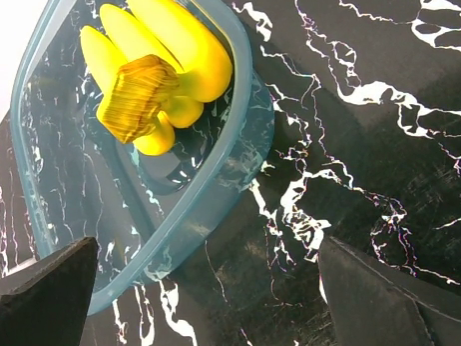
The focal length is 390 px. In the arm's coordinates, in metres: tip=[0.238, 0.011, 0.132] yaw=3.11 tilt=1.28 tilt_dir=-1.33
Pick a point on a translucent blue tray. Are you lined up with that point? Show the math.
Translucent blue tray: at (151, 209)
Where the gripper would land if lowered straight down: (347, 272)
Gap right in the picture: about -0.183 m
Gap up in the picture: about 0.074 m
Picture right, in the arm's axes = (cos(yaw), sin(yaw)) = (cos(3.11), sin(3.11)) = (-1.000, 0.032)
Picture up, in the arm's axes = (-sin(yaw), cos(yaw)) = (-0.032, -1.000)
Move = gap right * picture right + gap up * picture up = -0.183 * (-1.000, 0.032) + 0.074 * (-0.032, -1.000) = (0.181, -0.080) m
Target = tip + move = (0.238, 0.011) + (0.181, -0.080) = (0.419, -0.069) m
Length of the move = sqrt(0.181^2 + (-0.080)^2) = 0.198 m
Lined up (within 0.02 m)? 0.198 >= 0.02, so no
